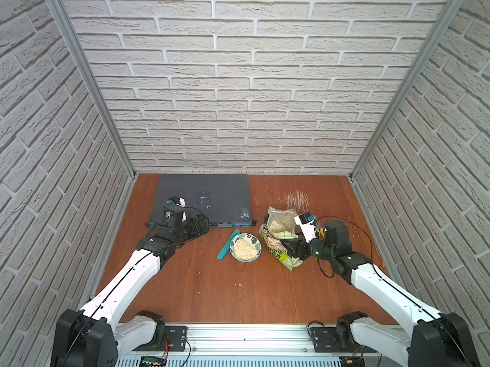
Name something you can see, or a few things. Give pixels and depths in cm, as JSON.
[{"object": "small green circuit board", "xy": [146, 361], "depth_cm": 73.6}]
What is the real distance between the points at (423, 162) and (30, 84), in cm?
124.0
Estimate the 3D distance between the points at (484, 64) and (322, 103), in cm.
45.8
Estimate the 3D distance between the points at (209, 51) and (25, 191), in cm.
71.1
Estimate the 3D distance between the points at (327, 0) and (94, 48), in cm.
78.0
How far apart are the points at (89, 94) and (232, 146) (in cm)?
62.1
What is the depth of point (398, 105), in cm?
93.4
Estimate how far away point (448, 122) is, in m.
0.722
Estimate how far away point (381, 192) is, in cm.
105.9
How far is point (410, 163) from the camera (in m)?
0.882
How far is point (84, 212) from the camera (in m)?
0.877
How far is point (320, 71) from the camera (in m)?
0.872
